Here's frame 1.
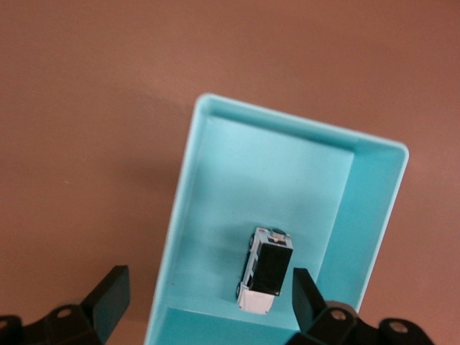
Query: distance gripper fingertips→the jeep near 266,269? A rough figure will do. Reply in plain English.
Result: 219 millimetres.
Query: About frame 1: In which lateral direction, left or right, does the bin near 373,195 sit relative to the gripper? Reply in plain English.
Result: Right, I think.
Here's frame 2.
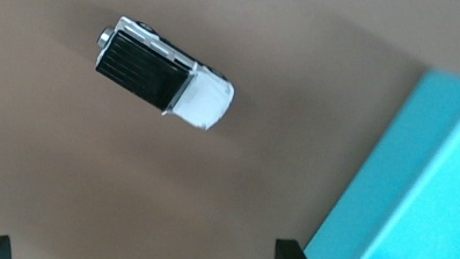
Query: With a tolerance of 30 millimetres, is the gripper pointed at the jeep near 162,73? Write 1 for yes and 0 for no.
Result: 0
